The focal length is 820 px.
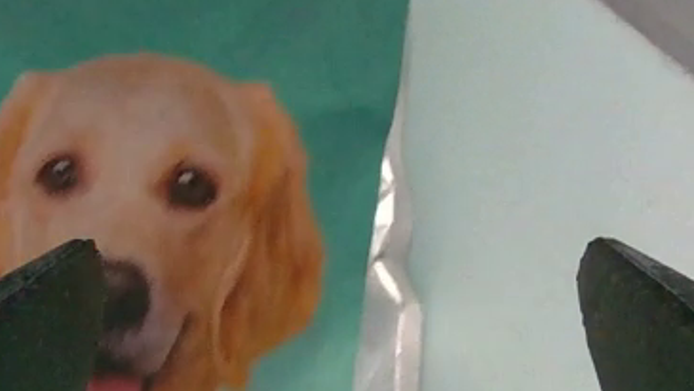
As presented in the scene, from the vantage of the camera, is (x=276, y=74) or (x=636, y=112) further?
(x=636, y=112)

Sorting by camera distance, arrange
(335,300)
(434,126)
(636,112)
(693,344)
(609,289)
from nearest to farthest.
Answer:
(693,344), (609,289), (335,300), (636,112), (434,126)

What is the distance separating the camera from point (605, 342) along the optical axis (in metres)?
0.138

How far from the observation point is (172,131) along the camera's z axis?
0.700 ft

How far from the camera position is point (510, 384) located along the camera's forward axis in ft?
0.876

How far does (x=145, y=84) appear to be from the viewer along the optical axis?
217 mm

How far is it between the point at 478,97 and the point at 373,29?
0.056 meters

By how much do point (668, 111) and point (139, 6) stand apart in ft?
0.490

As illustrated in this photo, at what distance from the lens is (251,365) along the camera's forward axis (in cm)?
19.9

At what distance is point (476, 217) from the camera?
0.256m

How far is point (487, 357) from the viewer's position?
26.7 centimetres

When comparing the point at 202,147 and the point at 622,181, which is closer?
the point at 202,147

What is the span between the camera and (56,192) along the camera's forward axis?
219 mm

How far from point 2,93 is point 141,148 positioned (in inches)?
1.87

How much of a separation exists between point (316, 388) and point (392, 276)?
0.248ft

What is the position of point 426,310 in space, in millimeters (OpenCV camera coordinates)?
(26, 37, 270)

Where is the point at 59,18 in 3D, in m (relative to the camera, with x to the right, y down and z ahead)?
(-0.080, -0.049, 0.224)

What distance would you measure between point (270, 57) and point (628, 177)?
0.110m

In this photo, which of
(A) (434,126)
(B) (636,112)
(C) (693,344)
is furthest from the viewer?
(A) (434,126)

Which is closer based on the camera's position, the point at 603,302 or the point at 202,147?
the point at 603,302

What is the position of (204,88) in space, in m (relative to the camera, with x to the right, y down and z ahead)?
(-0.037, -0.028, 0.213)

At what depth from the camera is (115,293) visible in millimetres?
211

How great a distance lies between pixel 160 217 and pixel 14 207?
1.73 inches
